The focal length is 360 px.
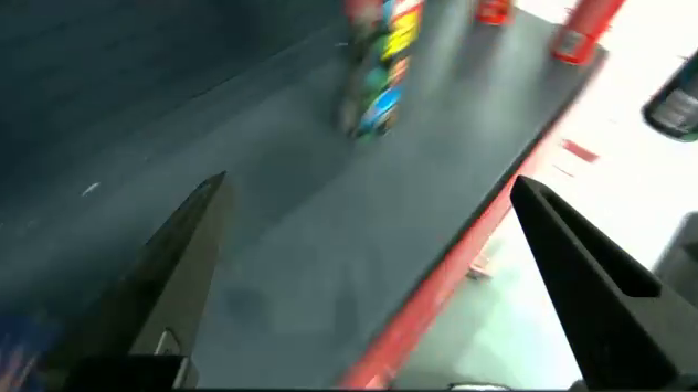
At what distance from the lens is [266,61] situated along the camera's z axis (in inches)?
17.14

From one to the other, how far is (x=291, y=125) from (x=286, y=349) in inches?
10.31

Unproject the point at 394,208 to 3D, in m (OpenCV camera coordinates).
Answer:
(0.048, 0.013, 0.381)

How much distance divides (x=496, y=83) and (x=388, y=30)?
0.896ft

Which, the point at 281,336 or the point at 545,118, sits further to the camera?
the point at 545,118

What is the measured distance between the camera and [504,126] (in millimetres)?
468

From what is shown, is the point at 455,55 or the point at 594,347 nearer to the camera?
the point at 594,347

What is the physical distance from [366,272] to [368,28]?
0.22 meters

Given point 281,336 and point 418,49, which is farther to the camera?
point 418,49

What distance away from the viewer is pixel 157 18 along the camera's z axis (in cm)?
30.7

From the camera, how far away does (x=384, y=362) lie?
293 mm

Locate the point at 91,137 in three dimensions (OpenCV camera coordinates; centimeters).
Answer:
(-22.7, -5.1, 31.8)

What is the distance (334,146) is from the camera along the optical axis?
429 mm

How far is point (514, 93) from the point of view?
1.683ft

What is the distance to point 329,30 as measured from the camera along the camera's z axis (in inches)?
19.43

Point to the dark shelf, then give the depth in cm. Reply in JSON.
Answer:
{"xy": [304, 286], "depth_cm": 32.4}

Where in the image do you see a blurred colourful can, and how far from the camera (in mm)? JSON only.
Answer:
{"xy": [374, 80], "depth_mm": 359}

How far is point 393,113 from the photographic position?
1.395ft

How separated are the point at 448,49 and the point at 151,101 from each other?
0.43 metres
